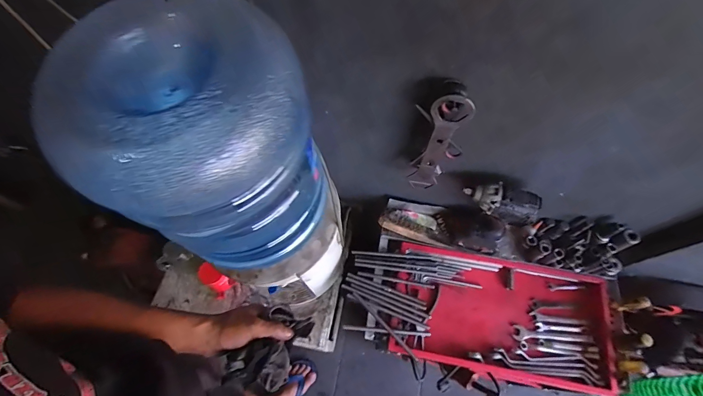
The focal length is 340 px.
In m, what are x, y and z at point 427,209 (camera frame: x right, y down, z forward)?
(0.194, 0.029, 0.856)

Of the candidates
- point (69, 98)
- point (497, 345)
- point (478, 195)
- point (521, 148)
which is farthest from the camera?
point (497, 345)

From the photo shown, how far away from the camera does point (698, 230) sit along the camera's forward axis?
644 mm

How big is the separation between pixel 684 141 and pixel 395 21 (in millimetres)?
461

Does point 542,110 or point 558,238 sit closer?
point 542,110

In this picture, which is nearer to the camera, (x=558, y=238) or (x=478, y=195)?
(x=478, y=195)

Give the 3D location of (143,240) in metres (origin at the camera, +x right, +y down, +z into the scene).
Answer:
(-0.719, 0.146, 1.165)

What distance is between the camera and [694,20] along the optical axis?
35.0cm

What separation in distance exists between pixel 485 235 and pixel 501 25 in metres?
0.512

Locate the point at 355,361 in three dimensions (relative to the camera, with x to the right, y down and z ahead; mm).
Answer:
(13, 578, 1195)

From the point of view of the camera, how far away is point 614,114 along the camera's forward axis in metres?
0.474

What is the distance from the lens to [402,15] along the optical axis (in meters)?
0.434

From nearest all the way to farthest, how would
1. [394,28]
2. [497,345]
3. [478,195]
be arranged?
1. [394,28]
2. [478,195]
3. [497,345]

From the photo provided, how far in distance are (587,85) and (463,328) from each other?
57.7 cm

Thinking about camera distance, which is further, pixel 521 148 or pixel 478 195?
pixel 478 195

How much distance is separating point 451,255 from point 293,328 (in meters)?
0.480

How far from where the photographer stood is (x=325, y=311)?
0.884 metres

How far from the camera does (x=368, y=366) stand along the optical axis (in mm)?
1181

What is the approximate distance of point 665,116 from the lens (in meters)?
0.462

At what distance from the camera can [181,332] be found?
0.437 metres

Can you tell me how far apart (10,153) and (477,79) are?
4.913ft

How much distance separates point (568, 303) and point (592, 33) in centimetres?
66.2

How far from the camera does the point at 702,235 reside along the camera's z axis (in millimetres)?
645
